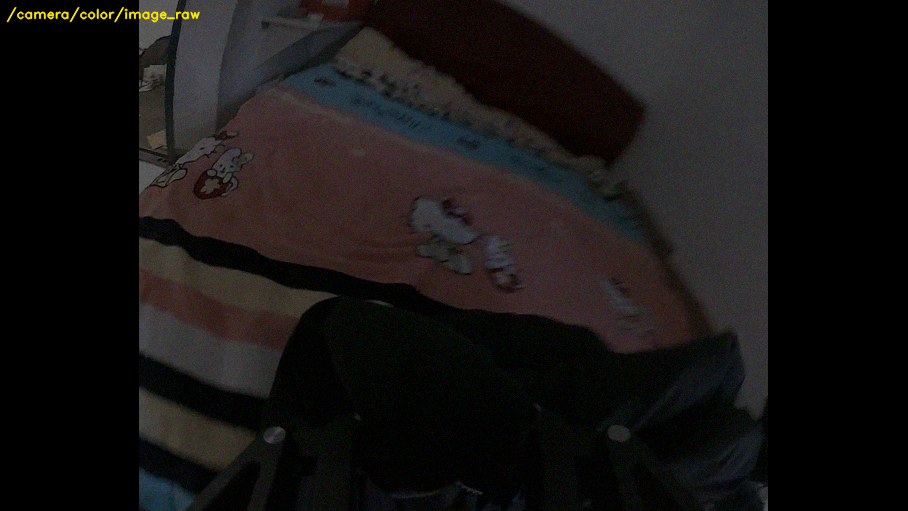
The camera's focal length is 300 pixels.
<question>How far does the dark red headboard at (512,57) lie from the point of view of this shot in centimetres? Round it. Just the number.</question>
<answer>109</answer>
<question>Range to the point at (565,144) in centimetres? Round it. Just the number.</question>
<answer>136</answer>
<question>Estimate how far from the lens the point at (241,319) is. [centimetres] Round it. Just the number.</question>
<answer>25</answer>
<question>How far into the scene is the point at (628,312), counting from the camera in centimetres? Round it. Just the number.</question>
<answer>69</answer>
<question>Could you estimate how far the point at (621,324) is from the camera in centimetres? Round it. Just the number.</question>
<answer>64</answer>
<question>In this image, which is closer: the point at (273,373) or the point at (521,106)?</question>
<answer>point at (273,373)</answer>
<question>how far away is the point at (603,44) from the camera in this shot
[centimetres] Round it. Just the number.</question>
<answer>108</answer>
